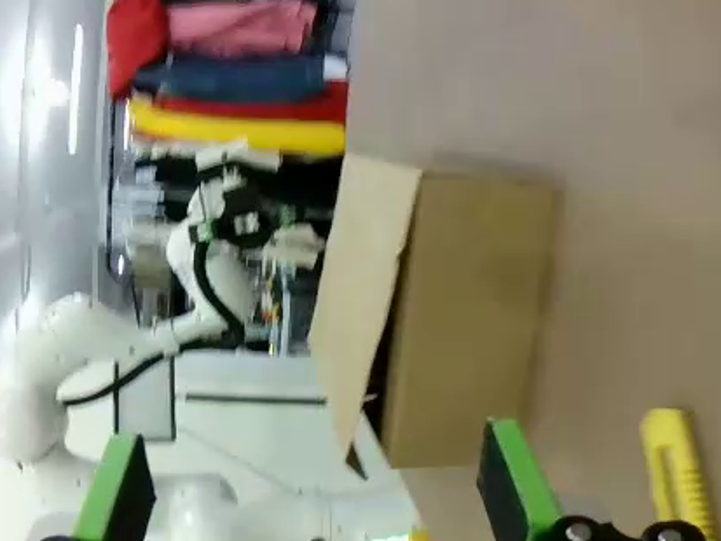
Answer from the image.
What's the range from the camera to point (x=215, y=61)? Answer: The depth is 1909 mm.
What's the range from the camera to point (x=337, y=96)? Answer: The depth is 1938 mm.
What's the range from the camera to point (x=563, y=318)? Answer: The depth is 349 mm.
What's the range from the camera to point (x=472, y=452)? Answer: The depth is 394 mm.
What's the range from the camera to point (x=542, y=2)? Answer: The depth is 370 mm.
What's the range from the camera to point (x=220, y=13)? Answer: The depth is 1931 mm.
